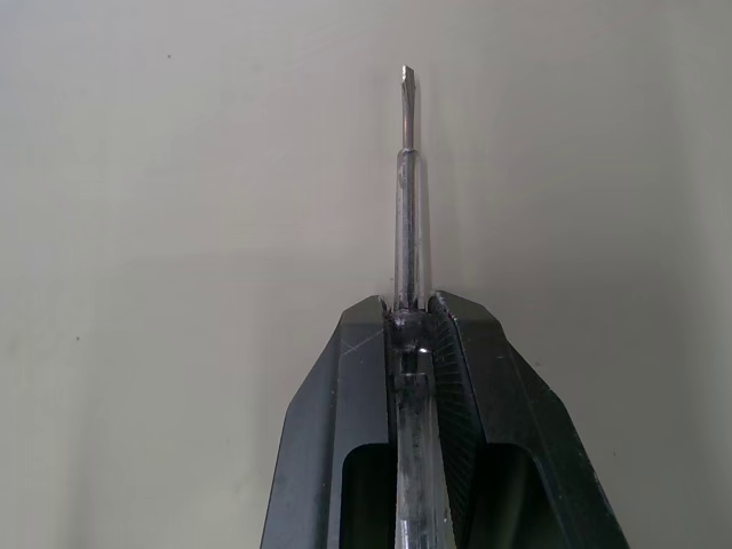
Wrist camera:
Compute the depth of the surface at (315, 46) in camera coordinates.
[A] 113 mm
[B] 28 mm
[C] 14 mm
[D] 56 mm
A
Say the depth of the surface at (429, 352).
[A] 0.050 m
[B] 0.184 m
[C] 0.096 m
C
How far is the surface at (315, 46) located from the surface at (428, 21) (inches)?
1.2 in.
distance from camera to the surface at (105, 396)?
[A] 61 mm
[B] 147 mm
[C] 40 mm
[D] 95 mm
D
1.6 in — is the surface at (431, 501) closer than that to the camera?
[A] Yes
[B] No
B
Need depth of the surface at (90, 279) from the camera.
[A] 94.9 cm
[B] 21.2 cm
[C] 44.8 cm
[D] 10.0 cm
D
